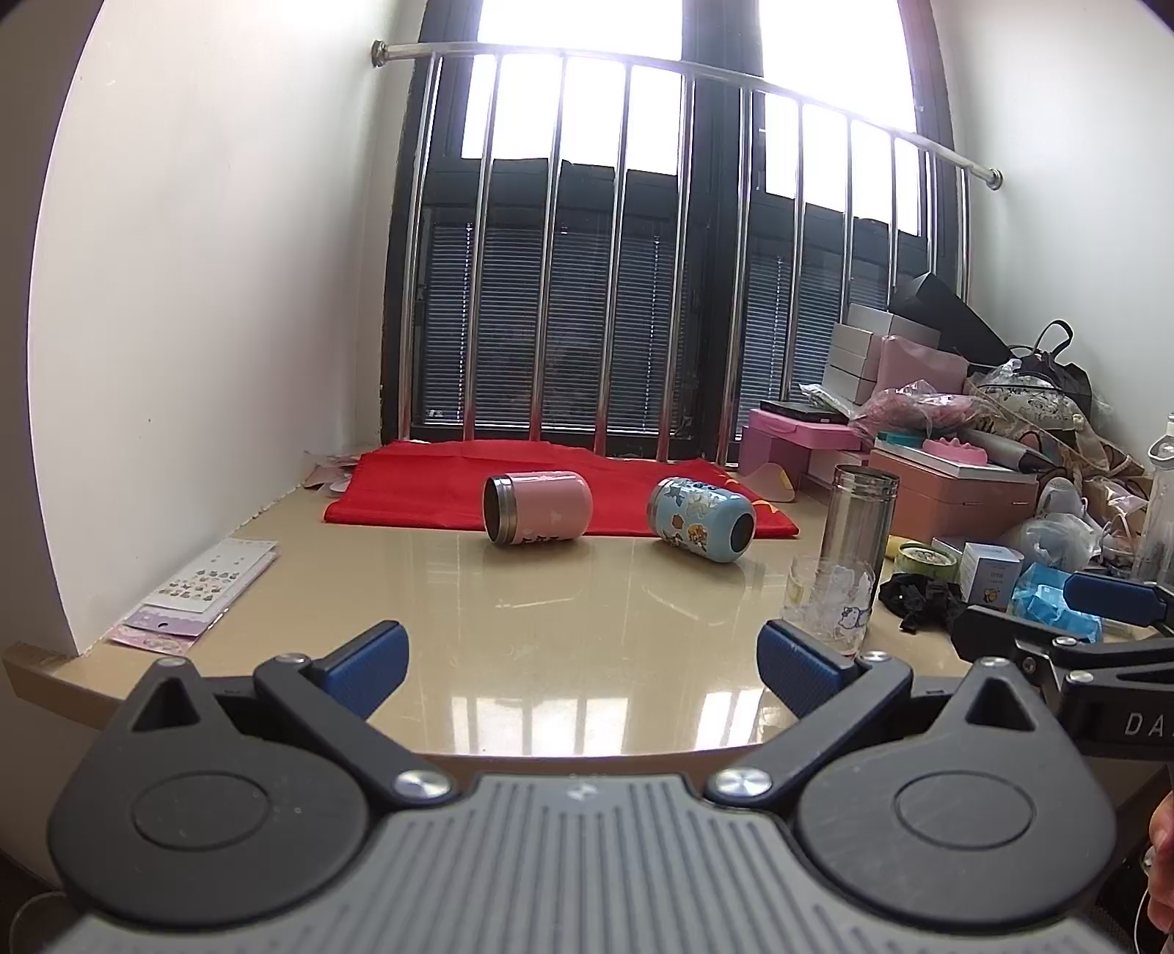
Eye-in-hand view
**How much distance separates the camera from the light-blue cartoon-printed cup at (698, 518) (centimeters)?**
It's 59.5 centimeters away.

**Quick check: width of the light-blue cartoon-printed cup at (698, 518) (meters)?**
The light-blue cartoon-printed cup at (698, 518): about 0.075 meters.

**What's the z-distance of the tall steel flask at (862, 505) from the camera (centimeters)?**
Close to 43.2 centimeters.

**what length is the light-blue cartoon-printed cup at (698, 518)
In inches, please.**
Approximately 5.1 inches.

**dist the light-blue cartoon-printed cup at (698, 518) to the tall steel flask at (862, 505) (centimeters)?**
About 20.0 centimeters.

